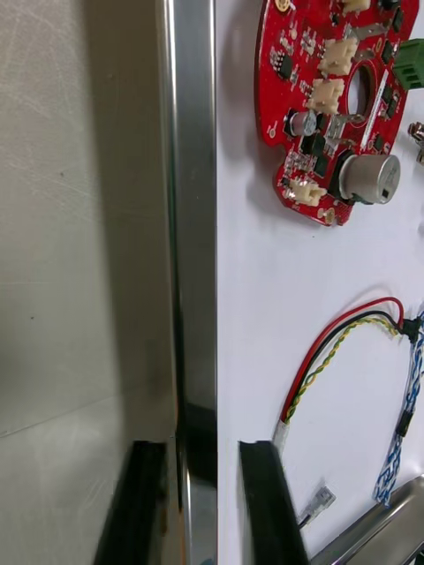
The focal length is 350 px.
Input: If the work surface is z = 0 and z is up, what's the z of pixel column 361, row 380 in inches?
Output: 0.0 inches.
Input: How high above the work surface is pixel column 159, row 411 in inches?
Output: 0.0 inches.
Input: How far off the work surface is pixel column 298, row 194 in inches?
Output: 0.7 inches.
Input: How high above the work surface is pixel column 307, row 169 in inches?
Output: 0.6 inches.
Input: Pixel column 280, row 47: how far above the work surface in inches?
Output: 0.8 inches.
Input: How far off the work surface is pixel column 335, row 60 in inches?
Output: 0.9 inches.
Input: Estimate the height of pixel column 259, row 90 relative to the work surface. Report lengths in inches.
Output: 0.7 inches.
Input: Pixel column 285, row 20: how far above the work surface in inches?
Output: 0.8 inches.
